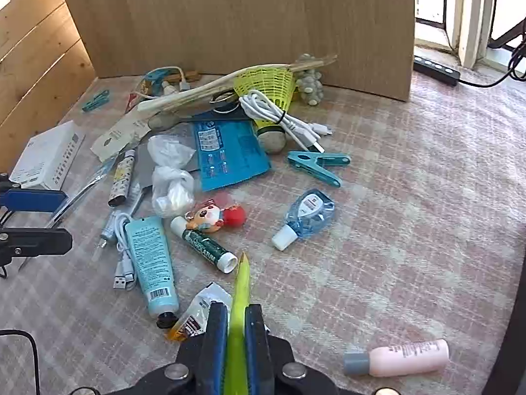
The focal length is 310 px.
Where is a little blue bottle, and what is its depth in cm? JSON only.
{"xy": [310, 213], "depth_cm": 22.4}
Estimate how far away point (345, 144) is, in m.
0.263
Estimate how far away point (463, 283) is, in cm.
17.7
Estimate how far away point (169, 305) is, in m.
0.226
